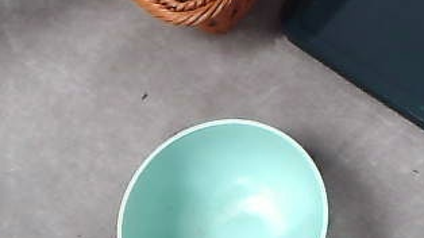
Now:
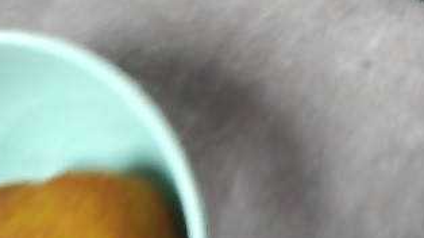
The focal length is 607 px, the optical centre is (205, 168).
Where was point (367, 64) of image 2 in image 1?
[415, 171]
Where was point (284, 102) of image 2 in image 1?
[369, 182]
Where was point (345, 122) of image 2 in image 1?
[400, 196]
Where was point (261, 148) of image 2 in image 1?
[354, 202]
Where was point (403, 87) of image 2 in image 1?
out of view
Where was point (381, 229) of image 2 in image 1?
out of view
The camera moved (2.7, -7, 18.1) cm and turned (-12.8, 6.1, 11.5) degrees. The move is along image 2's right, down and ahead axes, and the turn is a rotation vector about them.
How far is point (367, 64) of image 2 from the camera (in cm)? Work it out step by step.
Same point in image 1: (415, 171)
Lens distortion: small
Without the rotation = (415, 171) rotated by (12.8, -6.1, -11.5) degrees = (333, 0)
Disparity in y = 0 - 64 = -64 px
Pixels from centre = 0 - 168 = -168 px
Depth = (focal length × move down - pixels from centre × move ahead) / disparity = (607 × (-7) - (-168) × 18.1) / (-64) = (-4249 - (-3040.8)) / (-64) = -1208.2 / (-64) = 18.9 cm
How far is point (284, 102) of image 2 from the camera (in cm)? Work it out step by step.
Same point in image 1: (369, 182)
Lens distortion: small
Without the rotation = (369, 182) rotated by (12.8, -6.1, -11.5) degrees = (291, 20)
Disparity in y = 20 - 102 = -82 px
Pixels from centre = 20 - 168 = -148 px
Depth = (focal length × move down - pixels from centre × move ahead) / disparity = (607 × (-7) - (-148) × 18.1) / (-82) = (-4249 - (-2678.8)) / (-82) = -1570.2 / (-82) = 19.1 cm
